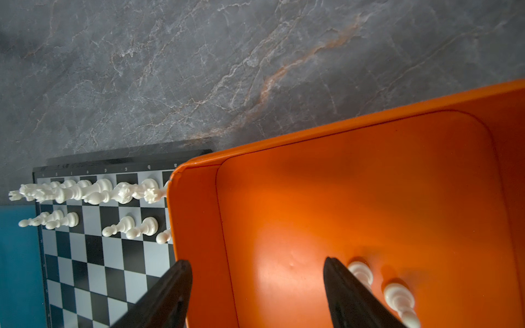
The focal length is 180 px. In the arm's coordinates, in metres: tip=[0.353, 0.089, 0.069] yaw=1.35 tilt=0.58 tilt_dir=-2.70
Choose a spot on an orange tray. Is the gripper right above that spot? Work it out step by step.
Orange tray: at (369, 185)
Spot straight below the gripper: (280, 230)
Gap right in the image ≈ 0.061 m
Gap up in the image ≈ 0.036 m
Image right, in the arm's axes = (cos(yaw), sin(yaw)) = (cos(1.35), sin(1.35)) = (0.219, 0.976)
Image up, in the arm's axes = (-sin(yaw), cos(yaw)) = (-0.976, 0.219)
Move = gap right × image right + gap up × image up = 0.061 × (0.219, 0.976) + 0.036 × (-0.976, 0.219) = (-0.022, 0.067) m
Goal = tip + move = (0.353, 0.089) + (-0.022, 0.067) = (0.331, 0.156) m
Distance to move = √((-0.022)² + 0.067²) = 0.071 m
Lined up (within 0.02 m)? 0.071 ≥ 0.02, so no
